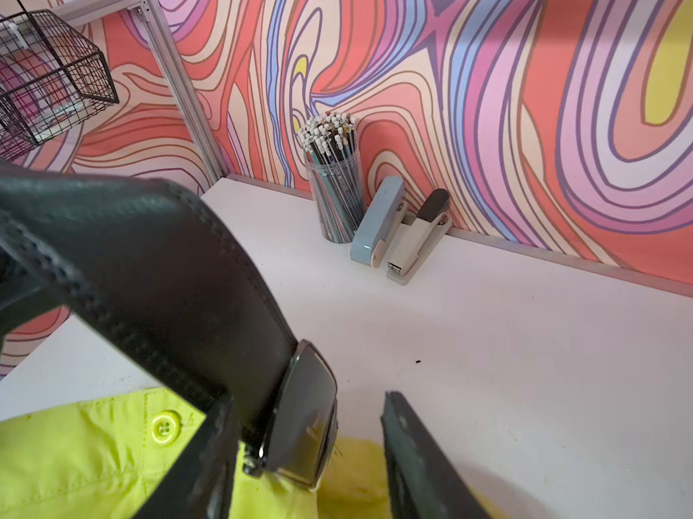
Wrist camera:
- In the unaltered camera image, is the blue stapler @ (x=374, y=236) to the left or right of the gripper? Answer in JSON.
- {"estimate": "right"}
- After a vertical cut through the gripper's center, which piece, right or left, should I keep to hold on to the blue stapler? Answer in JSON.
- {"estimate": "right"}
